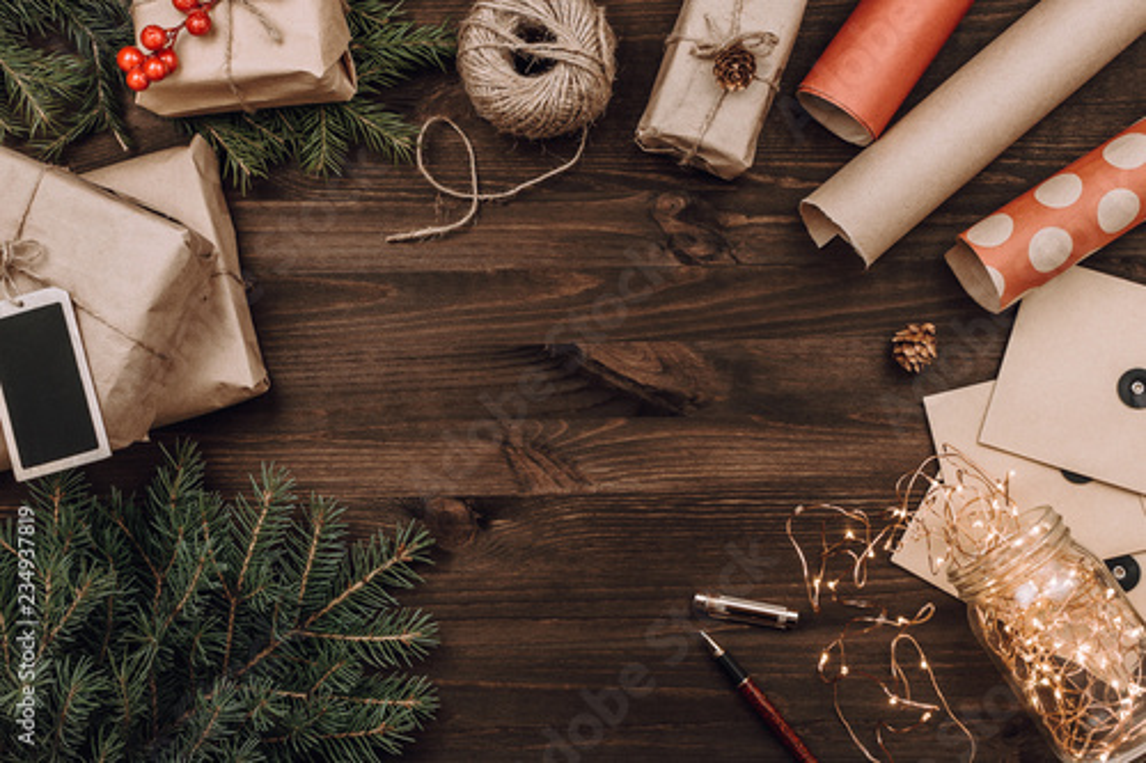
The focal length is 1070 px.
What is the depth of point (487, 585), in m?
0.641
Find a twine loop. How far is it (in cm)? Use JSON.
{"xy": [473, 182], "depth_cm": 64.1}
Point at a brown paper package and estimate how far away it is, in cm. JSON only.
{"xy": [221, 308], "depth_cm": 61.0}
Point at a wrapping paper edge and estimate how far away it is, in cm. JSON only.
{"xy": [835, 118], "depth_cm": 63.0}
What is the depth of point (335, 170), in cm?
64.1
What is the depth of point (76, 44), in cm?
63.3
